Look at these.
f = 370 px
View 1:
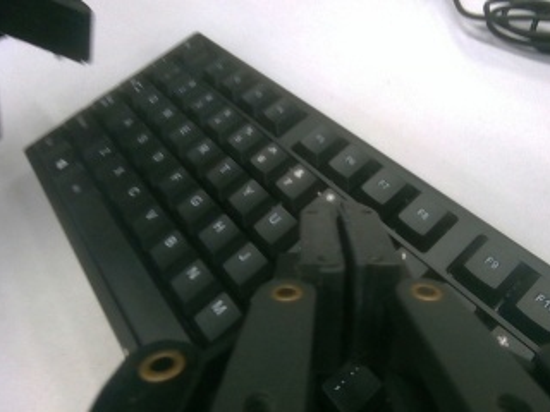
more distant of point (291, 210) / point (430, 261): Point (291, 210).
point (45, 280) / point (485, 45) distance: 26.7 cm.
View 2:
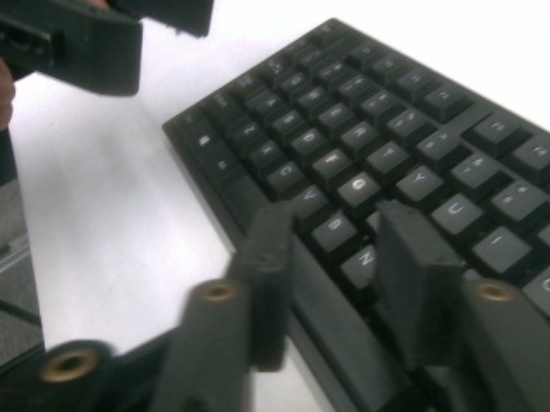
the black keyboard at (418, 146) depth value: 15.2 cm.
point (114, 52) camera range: 9.9 cm.
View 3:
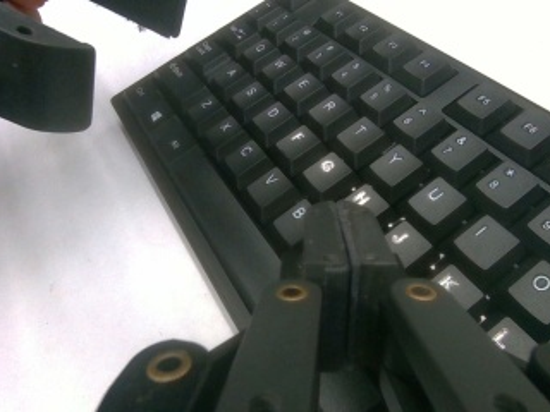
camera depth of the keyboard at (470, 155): 11.9 cm.
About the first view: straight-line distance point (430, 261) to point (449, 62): 13.7 cm.
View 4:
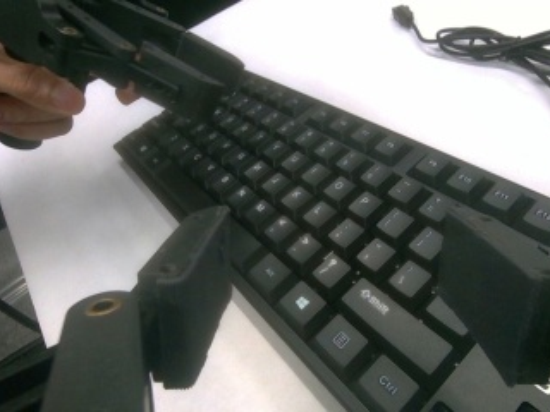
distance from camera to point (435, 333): 13.6 cm.
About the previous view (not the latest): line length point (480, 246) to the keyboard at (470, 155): 3.3 cm.
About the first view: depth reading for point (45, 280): 18.9 cm.
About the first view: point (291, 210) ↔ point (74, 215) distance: 10.6 cm.
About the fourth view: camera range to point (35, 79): 20.5 cm.
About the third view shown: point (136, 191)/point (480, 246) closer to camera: Point (480, 246).
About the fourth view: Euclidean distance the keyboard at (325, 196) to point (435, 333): 8.9 cm.
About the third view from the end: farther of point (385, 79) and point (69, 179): Point (69, 179).
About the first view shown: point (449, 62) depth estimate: 20.6 cm.
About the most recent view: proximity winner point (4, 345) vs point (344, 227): Point (344, 227).
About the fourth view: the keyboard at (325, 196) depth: 20.0 cm.
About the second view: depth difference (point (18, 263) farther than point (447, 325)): 106.7 cm.
